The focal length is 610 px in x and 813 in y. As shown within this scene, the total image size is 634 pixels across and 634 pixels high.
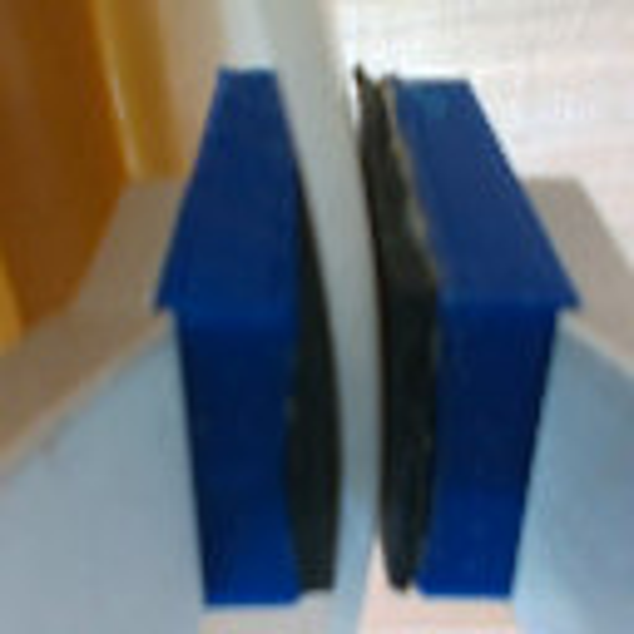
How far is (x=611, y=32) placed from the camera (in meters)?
0.184

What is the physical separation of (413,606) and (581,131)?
0.174 meters

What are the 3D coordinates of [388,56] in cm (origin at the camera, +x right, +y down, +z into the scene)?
(2.2, -5.9, 18.8)

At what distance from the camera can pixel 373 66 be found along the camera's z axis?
0.189 metres

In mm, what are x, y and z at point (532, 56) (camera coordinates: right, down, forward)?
(65, -59, 187)

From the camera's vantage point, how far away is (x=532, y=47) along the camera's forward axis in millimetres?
186

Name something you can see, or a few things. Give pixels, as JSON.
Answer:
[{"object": "thin white bowl wall", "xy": [319, 101]}]

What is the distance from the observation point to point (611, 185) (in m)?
0.202

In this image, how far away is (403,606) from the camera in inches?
11.17

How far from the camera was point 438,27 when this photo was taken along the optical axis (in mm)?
184

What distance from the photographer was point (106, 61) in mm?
158

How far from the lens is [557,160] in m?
0.199
